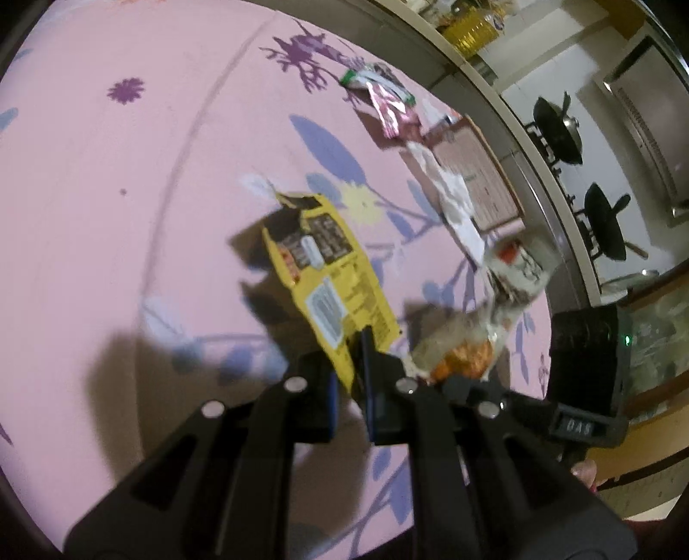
- Could you estimate how far the point at (211, 312) is from the camera?
1. 229 mm
2. 148 mm
3. 354 mm
4. 96 mm
- 4
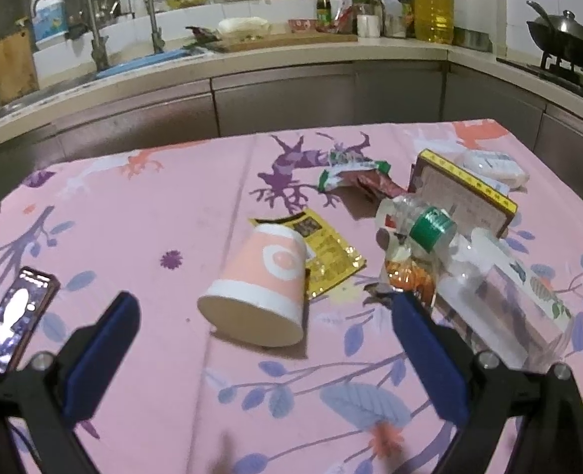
- Could you estimate how far the point at (483, 405) is from the camera?
1. 114 mm
2. 54 mm
- 2
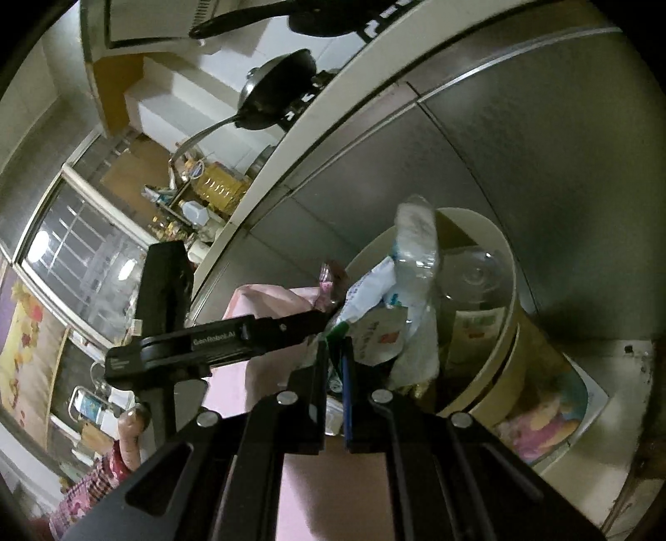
- Could you estimate how far the point at (423, 448) is from the camera?
1. 32 mm
2. 57 mm
- 2
